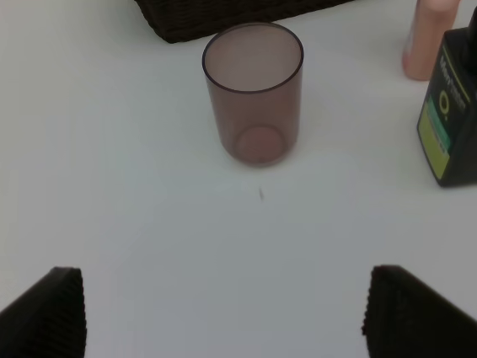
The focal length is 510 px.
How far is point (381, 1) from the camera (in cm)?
49.8
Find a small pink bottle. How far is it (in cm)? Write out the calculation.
Pixel: (435, 22)
Edges: (414, 10), (454, 19)
Apparent span = sqrt((454 - 414)^2 + (19 - 10)^2) = 41 px
True span: about 2.9 cm
Depth = focal length * true span / apparent span = 510 * 2.9 / 41 = 36.1 cm
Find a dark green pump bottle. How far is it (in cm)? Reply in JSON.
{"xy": [452, 114], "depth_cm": 32.2}
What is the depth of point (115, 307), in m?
0.345
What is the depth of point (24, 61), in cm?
48.9
